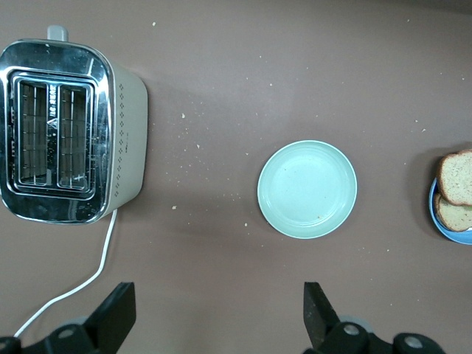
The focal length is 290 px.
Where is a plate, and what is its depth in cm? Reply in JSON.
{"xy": [307, 187], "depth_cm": 58.1}
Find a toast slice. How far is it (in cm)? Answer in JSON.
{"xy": [454, 171], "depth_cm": 55.0}
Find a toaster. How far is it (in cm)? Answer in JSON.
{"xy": [74, 108], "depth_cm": 40.8}
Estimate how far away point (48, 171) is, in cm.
38.7
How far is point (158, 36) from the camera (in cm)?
53.6
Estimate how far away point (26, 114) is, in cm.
39.2
